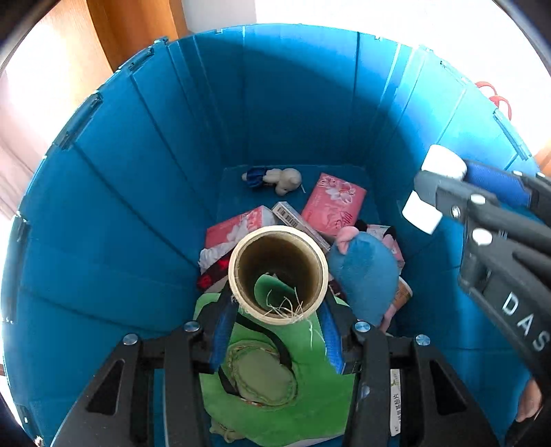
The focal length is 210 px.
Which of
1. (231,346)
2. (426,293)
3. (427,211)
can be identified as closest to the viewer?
(427,211)

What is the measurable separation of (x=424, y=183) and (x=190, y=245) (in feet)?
0.903

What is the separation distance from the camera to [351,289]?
0.200 meters

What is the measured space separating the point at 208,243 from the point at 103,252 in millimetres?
195

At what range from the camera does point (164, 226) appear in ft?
0.704

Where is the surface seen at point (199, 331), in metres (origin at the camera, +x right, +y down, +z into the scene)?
(-0.030, 0.040, 0.074)

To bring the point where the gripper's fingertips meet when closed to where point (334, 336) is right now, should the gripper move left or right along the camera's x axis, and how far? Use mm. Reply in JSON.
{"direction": "right", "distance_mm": 25}

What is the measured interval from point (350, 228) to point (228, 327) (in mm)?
170

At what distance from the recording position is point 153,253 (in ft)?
0.626

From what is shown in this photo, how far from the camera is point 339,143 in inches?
14.84

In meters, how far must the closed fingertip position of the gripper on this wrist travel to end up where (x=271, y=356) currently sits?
0.086

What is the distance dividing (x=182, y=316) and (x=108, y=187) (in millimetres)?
175

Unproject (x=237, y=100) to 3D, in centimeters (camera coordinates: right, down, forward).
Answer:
(-6.1, -21.6, 29.3)

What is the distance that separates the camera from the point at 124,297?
0.457 feet

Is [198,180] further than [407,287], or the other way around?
[198,180]

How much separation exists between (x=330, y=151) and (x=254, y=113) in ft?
0.558

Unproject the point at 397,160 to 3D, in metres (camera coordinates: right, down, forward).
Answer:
(0.208, -0.123, 0.302)

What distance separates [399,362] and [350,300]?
0.139 metres

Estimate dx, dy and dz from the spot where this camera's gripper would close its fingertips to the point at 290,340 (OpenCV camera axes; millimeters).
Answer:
(13, 56, 29)

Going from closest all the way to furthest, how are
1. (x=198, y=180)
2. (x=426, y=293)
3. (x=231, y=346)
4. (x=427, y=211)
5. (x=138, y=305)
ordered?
(x=427, y=211) → (x=138, y=305) → (x=231, y=346) → (x=426, y=293) → (x=198, y=180)

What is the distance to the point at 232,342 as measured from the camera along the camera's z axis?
18.8cm

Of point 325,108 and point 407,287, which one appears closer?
point 407,287

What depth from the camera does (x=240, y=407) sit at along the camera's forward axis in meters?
0.171

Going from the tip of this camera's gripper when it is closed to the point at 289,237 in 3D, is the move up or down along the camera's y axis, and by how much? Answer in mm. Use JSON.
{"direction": "up", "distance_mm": 32}

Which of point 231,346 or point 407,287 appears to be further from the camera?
point 407,287

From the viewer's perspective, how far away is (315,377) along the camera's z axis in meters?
0.145

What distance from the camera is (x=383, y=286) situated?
20.5 cm
